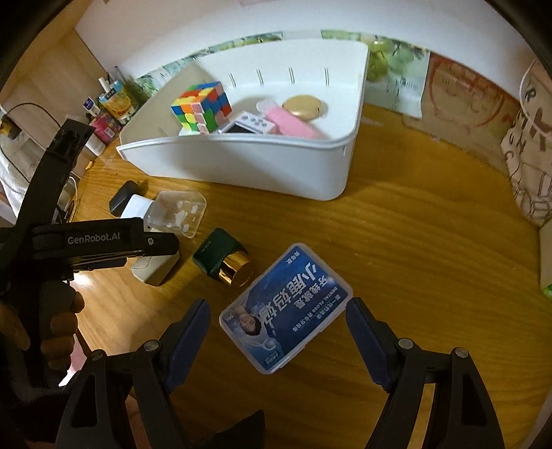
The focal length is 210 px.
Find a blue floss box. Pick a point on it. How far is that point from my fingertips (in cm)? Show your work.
Where the fingertips would meet: pixel (281, 303), depth ≈ 12.9 cm
Blue floss box: pixel (285, 307), depth ≈ 14.3 cm
Ahead = object depth − fingertip depth = 14.3 − 12.9 = 1.4 cm
Right of the fingertips ≈ 0.3 cm
Down from the fingertips ≈ 0.7 cm
Straight-line distance = √(ahead² + right² + down²) = √(1.4² + 0.3² + 0.7²) = 1.6 cm
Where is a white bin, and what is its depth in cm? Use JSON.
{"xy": [241, 166], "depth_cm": 18.0}
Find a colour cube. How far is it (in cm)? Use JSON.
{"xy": [201, 104], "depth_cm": 20.6}
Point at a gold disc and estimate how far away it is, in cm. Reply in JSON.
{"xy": [301, 104], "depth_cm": 23.8}
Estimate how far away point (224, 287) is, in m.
0.19
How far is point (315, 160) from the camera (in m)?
0.14
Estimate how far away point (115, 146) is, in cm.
39.6
